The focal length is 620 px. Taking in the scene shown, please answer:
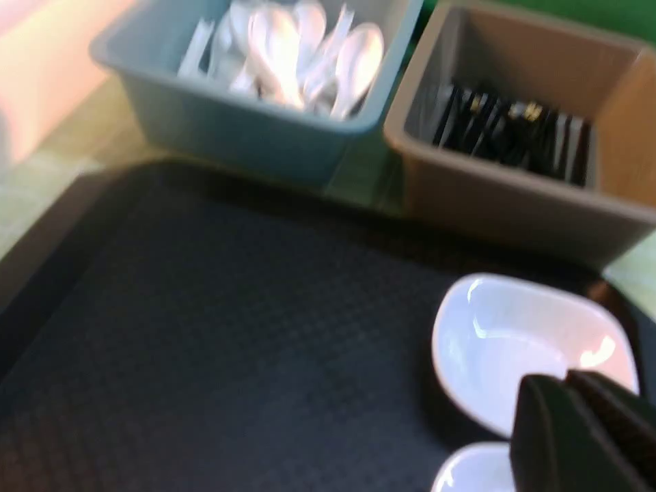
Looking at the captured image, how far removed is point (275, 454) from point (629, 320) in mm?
261

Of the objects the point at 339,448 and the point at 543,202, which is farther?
the point at 543,202

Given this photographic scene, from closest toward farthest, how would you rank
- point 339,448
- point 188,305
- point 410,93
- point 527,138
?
1. point 339,448
2. point 188,305
3. point 410,93
4. point 527,138

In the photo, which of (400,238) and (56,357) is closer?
(56,357)

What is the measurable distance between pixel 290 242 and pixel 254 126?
9.3 centimetres

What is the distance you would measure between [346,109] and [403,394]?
0.874 ft

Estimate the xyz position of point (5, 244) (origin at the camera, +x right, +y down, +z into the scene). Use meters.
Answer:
(-0.225, -0.001, 0.438)

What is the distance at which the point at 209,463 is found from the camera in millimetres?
344

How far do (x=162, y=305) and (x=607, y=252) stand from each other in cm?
32.7

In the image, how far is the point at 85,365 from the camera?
0.38 m

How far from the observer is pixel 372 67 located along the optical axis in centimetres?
56.4

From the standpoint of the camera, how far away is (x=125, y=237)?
0.46m

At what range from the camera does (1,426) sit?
1.128 feet

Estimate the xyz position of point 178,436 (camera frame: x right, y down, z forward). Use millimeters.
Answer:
(-85, 109, 353)

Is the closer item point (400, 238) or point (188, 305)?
point (188, 305)

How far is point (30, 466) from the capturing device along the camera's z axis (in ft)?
1.08

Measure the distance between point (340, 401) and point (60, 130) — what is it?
0.34m

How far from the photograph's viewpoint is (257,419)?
1.202 ft

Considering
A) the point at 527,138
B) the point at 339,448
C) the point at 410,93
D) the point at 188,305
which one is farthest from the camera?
the point at 527,138

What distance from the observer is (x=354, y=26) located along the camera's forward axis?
671 mm

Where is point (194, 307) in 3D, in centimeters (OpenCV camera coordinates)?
(-9.1, 4.2, 42.3)

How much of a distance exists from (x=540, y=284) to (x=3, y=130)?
1.373ft

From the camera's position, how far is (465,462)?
13.42 inches
